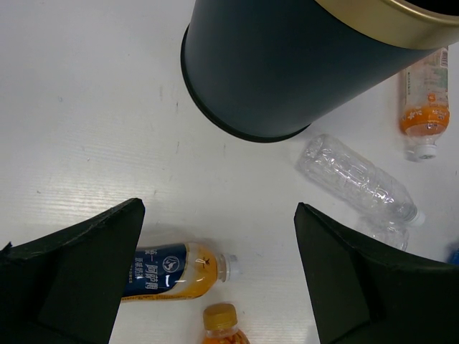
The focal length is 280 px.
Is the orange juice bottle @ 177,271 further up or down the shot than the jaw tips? In the shot, the orange juice bottle @ 177,271 appears further down.
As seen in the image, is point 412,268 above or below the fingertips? In the image, point 412,268 is below the fingertips.
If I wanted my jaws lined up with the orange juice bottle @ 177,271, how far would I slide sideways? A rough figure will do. 2 inches left.
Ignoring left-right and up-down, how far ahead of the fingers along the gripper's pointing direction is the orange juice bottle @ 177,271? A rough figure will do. 1 inch.
